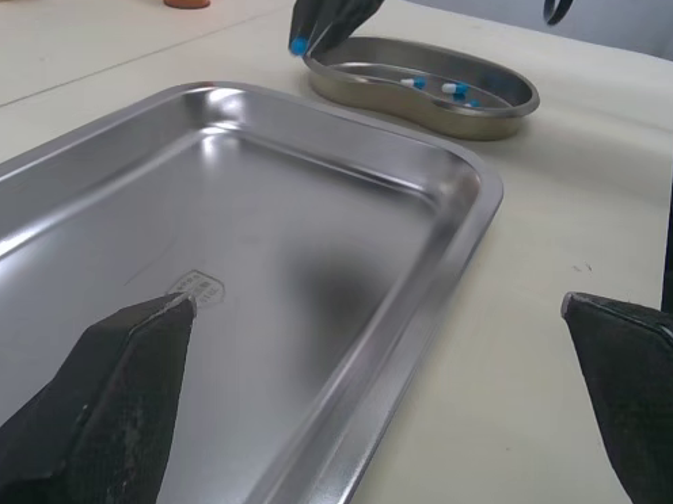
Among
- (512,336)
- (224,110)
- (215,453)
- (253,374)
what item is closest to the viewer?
(215,453)

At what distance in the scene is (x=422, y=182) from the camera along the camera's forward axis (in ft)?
0.996

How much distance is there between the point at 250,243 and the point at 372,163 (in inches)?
4.01

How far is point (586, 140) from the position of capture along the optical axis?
0.387 metres

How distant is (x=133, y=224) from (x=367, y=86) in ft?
0.621

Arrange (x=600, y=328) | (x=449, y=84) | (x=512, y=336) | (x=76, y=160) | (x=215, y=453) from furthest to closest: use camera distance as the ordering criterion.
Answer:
(x=449, y=84) → (x=76, y=160) → (x=512, y=336) → (x=215, y=453) → (x=600, y=328)

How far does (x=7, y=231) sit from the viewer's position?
9.38 inches

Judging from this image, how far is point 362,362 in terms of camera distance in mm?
201

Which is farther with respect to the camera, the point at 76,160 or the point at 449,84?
the point at 449,84

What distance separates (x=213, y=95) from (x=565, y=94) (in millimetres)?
298

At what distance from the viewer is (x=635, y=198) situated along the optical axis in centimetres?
32.6

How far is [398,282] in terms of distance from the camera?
0.238 meters

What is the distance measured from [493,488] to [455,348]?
5.9 centimetres

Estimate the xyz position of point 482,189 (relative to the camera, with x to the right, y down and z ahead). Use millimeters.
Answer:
(72, -31, 263)

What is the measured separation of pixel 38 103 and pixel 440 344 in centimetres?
31.9

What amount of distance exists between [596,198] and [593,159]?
5.6cm

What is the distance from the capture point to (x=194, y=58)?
45.1cm

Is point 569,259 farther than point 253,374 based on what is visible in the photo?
Yes

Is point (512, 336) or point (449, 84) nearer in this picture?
point (512, 336)

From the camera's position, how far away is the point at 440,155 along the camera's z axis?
297 mm

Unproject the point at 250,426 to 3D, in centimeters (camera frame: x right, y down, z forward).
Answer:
(-2.8, 5.7, 17.4)

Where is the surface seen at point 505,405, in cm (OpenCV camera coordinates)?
(6.2, 5.6, 19.3)

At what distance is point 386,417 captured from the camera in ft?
0.508
